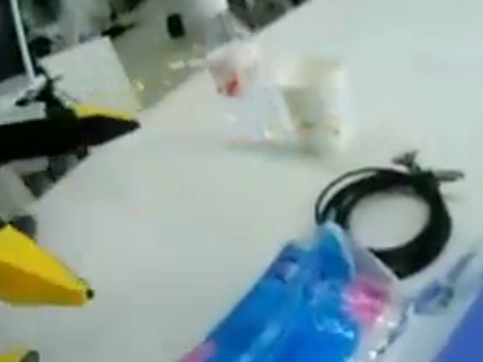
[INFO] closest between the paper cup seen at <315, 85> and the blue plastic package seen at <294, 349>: blue plastic package
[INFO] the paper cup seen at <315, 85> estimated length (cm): 10.2
